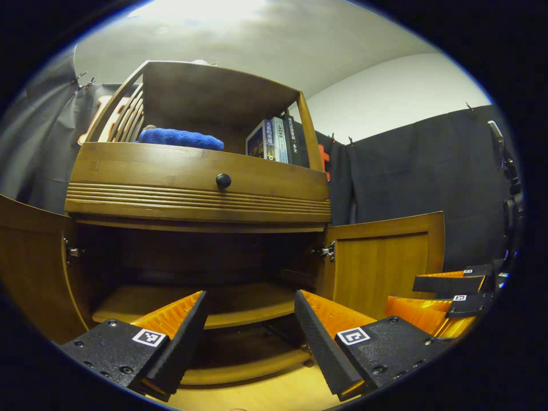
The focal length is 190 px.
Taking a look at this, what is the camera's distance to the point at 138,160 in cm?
22.6

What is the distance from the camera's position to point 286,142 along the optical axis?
551mm

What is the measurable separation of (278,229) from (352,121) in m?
1.44

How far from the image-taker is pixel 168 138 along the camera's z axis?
286 millimetres

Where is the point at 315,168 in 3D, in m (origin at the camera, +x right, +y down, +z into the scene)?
(0.121, -0.120, 0.502)

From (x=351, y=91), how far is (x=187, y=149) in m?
1.83

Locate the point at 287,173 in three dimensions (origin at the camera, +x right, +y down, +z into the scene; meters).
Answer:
(0.029, -0.077, 0.378)

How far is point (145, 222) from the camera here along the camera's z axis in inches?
8.74

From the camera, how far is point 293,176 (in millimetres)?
386

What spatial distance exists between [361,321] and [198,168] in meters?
0.31

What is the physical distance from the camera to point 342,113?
1391 mm

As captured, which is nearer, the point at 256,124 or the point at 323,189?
the point at 323,189

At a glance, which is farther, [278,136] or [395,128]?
[395,128]

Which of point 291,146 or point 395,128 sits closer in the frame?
point 291,146

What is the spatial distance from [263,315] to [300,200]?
28.9 cm

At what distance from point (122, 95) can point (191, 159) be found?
0.32m

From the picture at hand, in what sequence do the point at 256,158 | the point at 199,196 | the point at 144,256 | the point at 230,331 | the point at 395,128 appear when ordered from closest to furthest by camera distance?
the point at 199,196 → the point at 256,158 → the point at 144,256 → the point at 230,331 → the point at 395,128

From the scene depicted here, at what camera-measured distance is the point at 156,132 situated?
275 millimetres

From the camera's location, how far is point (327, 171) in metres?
1.11

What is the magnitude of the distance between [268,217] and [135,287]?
49.7 centimetres

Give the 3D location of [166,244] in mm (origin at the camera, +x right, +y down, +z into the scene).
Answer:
(-356, 151, 525)

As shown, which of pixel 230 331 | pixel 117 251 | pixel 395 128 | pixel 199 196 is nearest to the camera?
pixel 199 196

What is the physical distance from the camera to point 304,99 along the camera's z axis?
0.55 m
